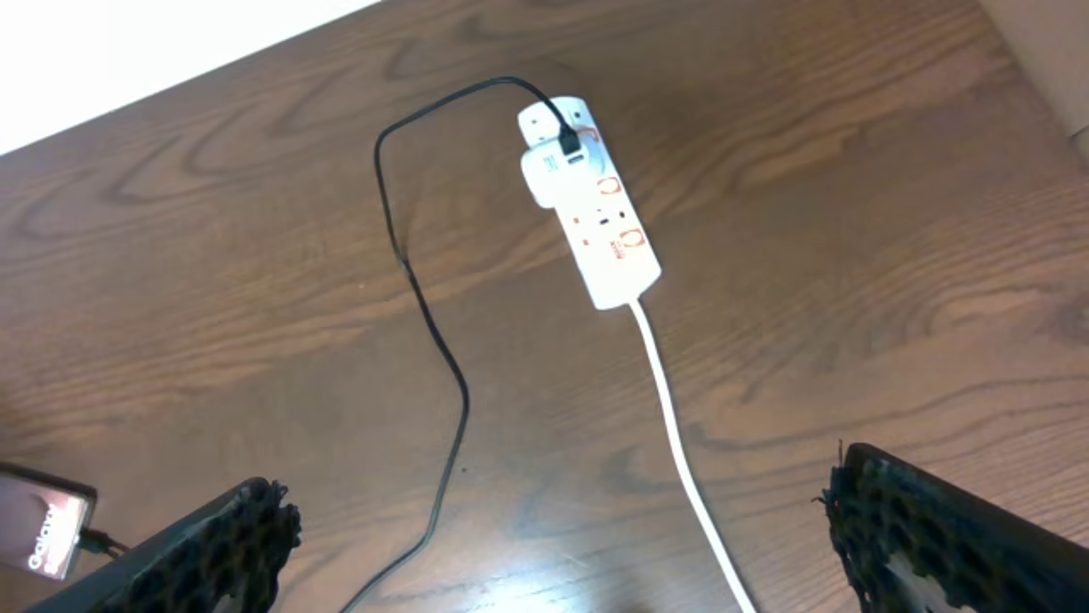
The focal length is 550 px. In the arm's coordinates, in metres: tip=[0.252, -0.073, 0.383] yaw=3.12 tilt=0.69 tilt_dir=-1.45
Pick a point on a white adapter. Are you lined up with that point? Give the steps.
White adapter: pixel (575, 186)
Spot straight below the gripper: (594, 460)
Gap right in the image ≈ -0.011 m
Gap up in the image ≈ 0.230 m
Image right, in the arm's axes = (cos(yaw), sin(yaw)) = (cos(3.12), sin(3.12)) = (-1.000, 0.022)
Image up, in the arm's axes = (-sin(yaw), cos(yaw)) = (-0.022, -1.000)
Move = gap right × image right + gap up × image up = -0.011 × (-1.000, 0.022) + 0.230 × (-0.022, -1.000) = (0.006, -0.230) m
Goal = tip + move = (0.252, -0.073) + (0.006, -0.230) = (0.258, -0.303) m
Length of the move = √(0.006² + (-0.230)²) = 0.230 m
Lined up (within 0.02 m)? 0.230 ≥ 0.02, so no
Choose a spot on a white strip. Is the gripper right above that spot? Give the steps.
White strip: pixel (637, 307)
Spot straight below the gripper: (594, 460)
Gap right in the image ≈ 0.040 m
Gap up in the image ≈ 0.132 m
Image right, in the arm's axes = (cos(yaw), sin(yaw)) = (cos(3.12), sin(3.12)) = (-1.000, 0.022)
Image up, in the arm's axes = (-sin(yaw), cos(yaw)) = (-0.022, -1.000)
Move = gap right × image right + gap up × image up = 0.040 × (-1.000, 0.022) + 0.132 × (-0.022, -1.000) = (-0.043, -0.131) m
Goal = tip + move = (0.252, -0.073) + (-0.043, -0.131) = (0.209, -0.204) m
Length of the move = √((-0.043)² + (-0.131)²) = 0.138 m
Lined up (within 0.02 m)? 0.138 ≥ 0.02, so no
